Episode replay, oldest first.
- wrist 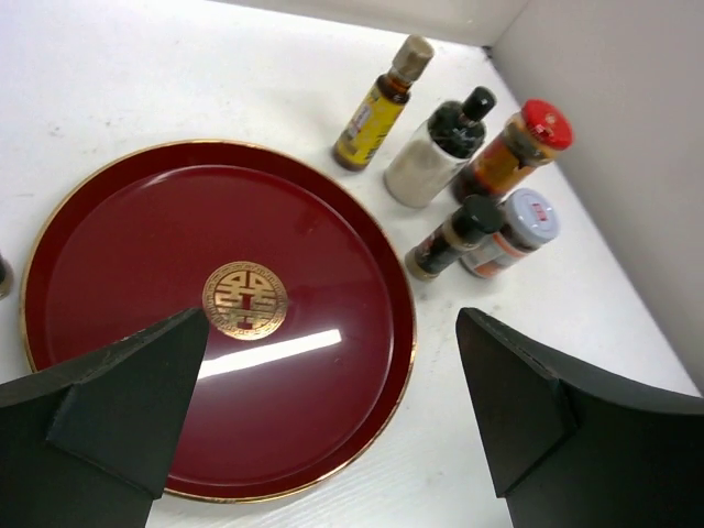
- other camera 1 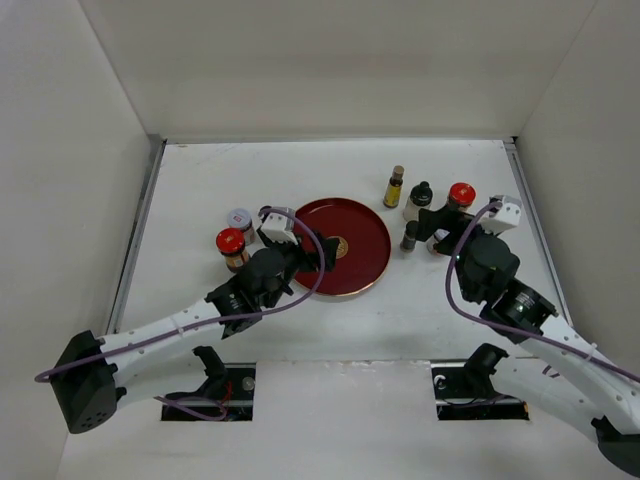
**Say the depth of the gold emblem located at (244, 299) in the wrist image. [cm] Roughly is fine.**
36 centimeters.

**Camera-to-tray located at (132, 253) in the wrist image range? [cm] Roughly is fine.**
34 centimeters.

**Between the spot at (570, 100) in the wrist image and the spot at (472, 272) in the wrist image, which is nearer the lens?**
The spot at (472, 272) in the wrist image.

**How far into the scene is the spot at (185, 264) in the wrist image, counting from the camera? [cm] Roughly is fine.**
35 centimeters.

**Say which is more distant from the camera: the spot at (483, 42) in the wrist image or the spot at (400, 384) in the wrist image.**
The spot at (483, 42) in the wrist image.

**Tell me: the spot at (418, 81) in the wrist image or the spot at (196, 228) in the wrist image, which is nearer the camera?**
The spot at (196, 228) in the wrist image.

